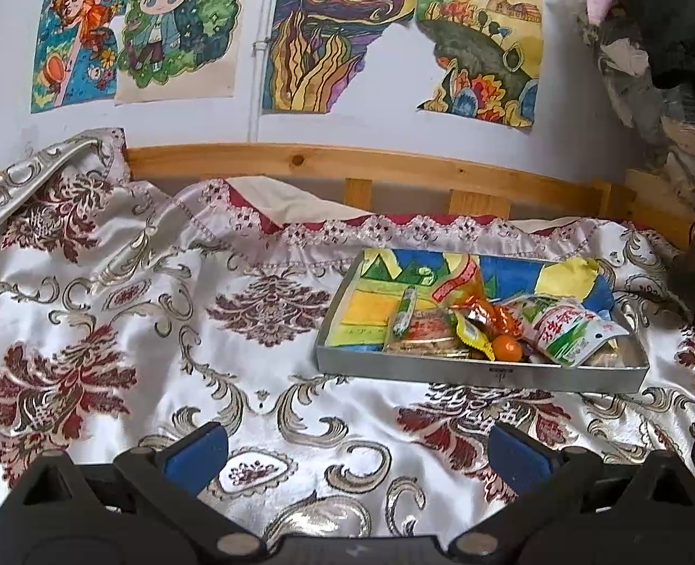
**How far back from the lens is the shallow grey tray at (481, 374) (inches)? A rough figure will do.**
about 14 inches

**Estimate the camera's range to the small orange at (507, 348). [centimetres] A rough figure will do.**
about 38 centimetres

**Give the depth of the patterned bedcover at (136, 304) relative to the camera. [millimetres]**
about 397 millimetres

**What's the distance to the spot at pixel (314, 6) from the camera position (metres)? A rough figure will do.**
about 0.63 metres

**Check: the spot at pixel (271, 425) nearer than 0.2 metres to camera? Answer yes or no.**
no

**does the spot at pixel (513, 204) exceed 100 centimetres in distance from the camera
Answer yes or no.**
no

